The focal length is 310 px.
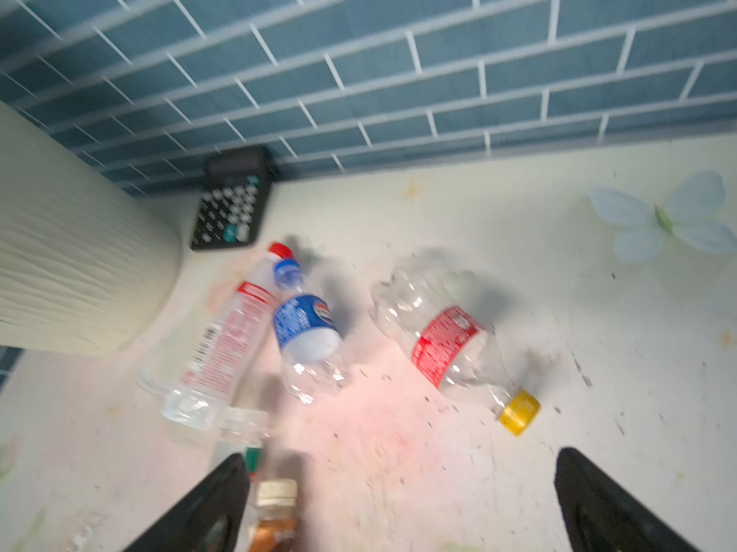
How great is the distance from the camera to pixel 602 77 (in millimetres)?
289

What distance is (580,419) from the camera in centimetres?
22.4

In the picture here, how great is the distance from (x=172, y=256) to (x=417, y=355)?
0.422m

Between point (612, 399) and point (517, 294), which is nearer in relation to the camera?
point (612, 399)

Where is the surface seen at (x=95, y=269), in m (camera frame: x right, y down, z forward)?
(-0.324, -0.006, 0.409)

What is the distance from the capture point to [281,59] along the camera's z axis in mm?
362

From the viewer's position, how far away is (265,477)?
12.15 inches

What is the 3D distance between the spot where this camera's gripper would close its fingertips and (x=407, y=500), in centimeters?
20.1

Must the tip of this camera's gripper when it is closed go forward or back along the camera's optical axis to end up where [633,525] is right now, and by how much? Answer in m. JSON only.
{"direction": "back", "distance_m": 0.035}

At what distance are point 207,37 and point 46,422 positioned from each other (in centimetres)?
52.5

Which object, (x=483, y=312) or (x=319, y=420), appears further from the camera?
(x=319, y=420)

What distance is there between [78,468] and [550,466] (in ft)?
1.772

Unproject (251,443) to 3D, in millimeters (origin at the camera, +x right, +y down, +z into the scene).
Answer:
(-106, 146, 293)

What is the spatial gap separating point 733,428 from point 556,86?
1.013ft

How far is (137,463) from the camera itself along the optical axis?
0.380m

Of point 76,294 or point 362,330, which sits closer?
point 362,330

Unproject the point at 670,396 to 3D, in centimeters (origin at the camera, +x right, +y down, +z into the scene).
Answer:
(22.5, 8.4, 20.7)

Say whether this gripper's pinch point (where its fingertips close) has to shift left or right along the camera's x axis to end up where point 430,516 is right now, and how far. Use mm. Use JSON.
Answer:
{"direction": "right", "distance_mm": 42}

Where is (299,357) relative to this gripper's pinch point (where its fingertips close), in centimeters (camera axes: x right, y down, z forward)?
(-6.7, 1.4, 18.7)

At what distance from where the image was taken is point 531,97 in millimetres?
323

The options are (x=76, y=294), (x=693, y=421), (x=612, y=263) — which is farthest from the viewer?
(x=76, y=294)

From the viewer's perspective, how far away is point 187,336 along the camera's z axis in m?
0.435

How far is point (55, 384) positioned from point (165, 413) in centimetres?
33.4

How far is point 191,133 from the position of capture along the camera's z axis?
503 mm

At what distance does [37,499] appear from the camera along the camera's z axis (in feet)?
1.377

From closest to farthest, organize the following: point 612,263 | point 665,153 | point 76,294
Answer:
point 612,263 → point 665,153 → point 76,294

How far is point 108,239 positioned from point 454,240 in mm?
423
